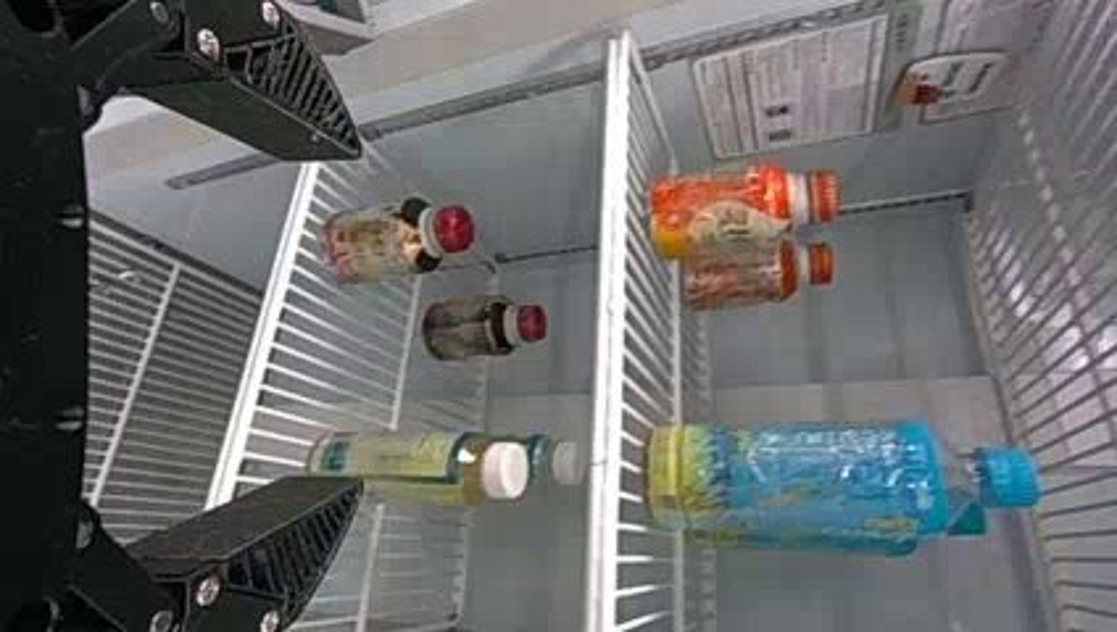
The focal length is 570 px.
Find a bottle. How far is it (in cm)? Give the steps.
Pixel: (441, 467)
Edges: (418, 433), (418, 501)
Size in pixels = 501 - 433 = 68 px
Real size: about 5.0 cm
Depth = focal length * real size / size in pixels = 570 * 5.0 / 68 = 41.9 cm
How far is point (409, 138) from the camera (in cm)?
56.3
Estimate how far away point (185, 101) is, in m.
0.129
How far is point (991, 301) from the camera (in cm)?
55.2
